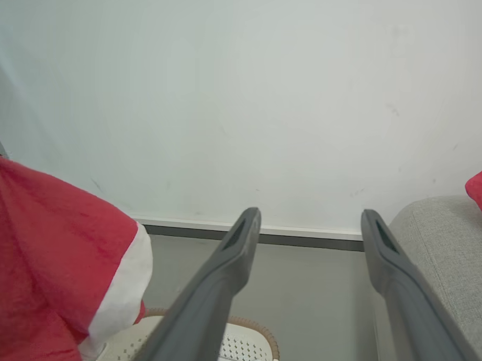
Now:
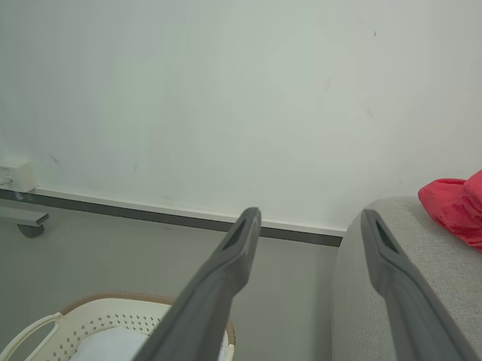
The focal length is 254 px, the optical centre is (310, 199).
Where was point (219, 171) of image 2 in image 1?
[247, 184]
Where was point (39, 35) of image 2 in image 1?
[72, 68]
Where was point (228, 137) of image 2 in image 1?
[254, 149]
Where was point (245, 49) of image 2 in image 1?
[265, 61]
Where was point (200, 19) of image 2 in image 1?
[220, 37]
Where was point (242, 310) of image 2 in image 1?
[279, 322]
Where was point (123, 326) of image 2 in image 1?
hidden
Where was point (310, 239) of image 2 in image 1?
[341, 246]
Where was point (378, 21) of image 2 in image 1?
[397, 17]
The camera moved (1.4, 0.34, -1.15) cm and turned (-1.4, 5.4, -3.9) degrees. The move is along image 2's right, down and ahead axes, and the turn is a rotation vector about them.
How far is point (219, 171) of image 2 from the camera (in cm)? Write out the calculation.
In image 1: (247, 184)
Lens distortion: small
With the camera's turn undone = (247, 184) rotated by (1.4, -5.4, 3.9) degrees = (222, 172)
Disparity in x = 222 - 219 = 3 px, too small to triangulate
Depth by eye ~ 73.0 cm
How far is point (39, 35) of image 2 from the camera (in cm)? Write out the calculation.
In image 1: (72, 68)
Lens distortion: too large to triangulate
Depth by eye ~ 57.8 cm
